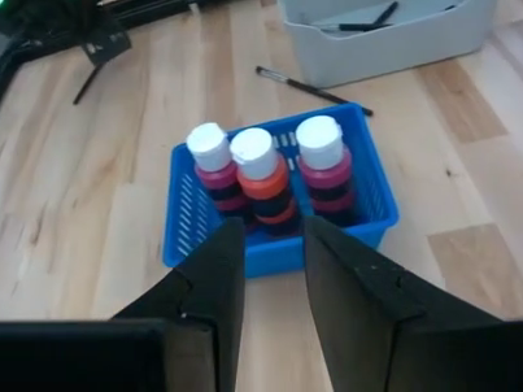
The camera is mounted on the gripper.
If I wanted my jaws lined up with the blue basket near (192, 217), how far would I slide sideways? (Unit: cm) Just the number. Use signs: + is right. -4.8
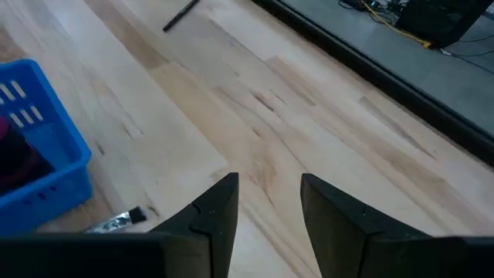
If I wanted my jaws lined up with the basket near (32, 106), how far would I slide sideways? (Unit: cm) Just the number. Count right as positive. -18.9
